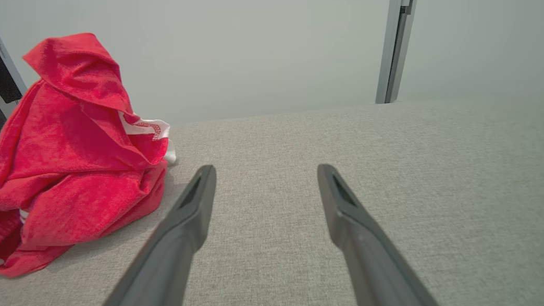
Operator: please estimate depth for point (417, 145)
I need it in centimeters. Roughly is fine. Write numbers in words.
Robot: thirty-one centimetres
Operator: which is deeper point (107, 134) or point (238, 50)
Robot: point (238, 50)
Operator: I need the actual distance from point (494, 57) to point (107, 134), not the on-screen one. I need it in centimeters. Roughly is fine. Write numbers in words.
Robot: eighty-six centimetres
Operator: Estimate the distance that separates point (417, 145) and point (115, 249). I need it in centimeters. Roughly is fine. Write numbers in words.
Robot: thirty-three centimetres
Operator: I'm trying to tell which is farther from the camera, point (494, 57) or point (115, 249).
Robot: point (494, 57)
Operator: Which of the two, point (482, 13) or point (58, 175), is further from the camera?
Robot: point (482, 13)
